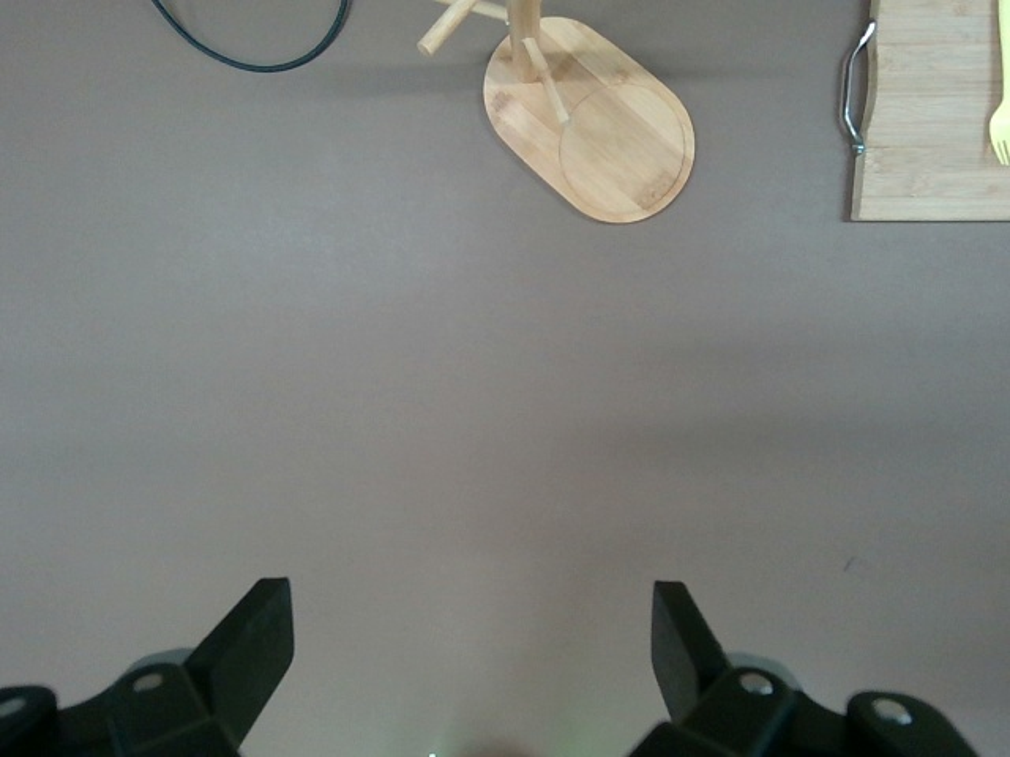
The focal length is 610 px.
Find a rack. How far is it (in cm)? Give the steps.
Position in the image: (608, 134)
Endpoints: (511, 150), (607, 41)
Apparent size = sqrt((607 - 511)^2 + (150 - 41)^2) = 145 px
Physical size: about 13.2 cm
Depth = focal length * physical size / apparent size = 610 * 13.2 / 145 = 55.5 cm
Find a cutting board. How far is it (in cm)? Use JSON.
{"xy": [935, 112], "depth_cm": 56.1}
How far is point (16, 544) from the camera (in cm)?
68.7
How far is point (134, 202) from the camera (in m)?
0.618
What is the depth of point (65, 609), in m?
0.699
